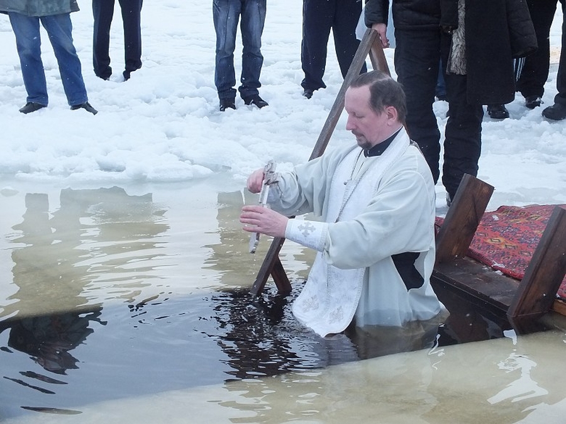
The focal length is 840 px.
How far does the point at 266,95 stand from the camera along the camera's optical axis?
28.2 feet

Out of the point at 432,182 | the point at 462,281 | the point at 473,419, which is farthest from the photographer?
the point at 462,281

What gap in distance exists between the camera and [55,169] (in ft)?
21.2

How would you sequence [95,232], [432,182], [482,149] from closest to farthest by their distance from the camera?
1. [432,182]
2. [95,232]
3. [482,149]

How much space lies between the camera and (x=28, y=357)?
131 inches

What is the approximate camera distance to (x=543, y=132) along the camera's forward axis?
7617 mm

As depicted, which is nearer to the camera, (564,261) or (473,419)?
(473,419)

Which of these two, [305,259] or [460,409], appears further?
[305,259]

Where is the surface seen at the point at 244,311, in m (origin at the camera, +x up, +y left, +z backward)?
(-0.46, 0.18, -3.90)

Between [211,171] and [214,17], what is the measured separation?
80.9 inches

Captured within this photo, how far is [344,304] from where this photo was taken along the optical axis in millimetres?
3596

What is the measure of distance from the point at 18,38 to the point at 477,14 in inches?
177

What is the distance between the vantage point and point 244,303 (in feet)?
13.1

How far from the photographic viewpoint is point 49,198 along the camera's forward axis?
5.83 m

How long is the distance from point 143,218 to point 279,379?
2460 millimetres

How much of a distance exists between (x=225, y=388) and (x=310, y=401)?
1.07 feet

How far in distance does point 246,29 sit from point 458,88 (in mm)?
3341

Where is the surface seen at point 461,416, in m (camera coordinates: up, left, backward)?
(-0.70, -0.61, -2.88)

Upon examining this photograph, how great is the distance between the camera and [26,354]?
132 inches

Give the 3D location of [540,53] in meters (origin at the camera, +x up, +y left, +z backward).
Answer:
(1.48, -2.40, -7.82)

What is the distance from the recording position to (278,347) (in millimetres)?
3498

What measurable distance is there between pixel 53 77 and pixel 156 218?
437 cm

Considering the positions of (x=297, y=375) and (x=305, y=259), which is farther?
(x=305, y=259)
